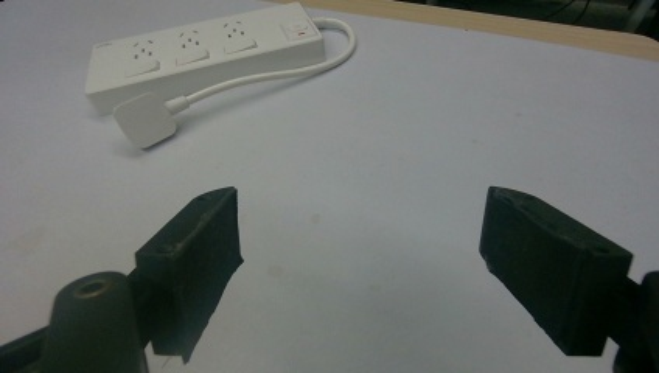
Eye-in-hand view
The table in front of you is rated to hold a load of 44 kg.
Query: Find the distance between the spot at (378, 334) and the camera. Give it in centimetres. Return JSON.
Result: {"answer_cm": 17.3}
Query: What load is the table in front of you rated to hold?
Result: 44 kg
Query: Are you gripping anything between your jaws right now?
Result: No, the space between my jaws is empty.
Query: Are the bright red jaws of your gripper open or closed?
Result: The jaws are open, but they are dark greenish-black rather than bright red.
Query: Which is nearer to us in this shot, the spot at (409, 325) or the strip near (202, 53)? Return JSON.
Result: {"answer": "spot at (409, 325)"}
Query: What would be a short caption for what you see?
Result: White power strip on a pale tabletop
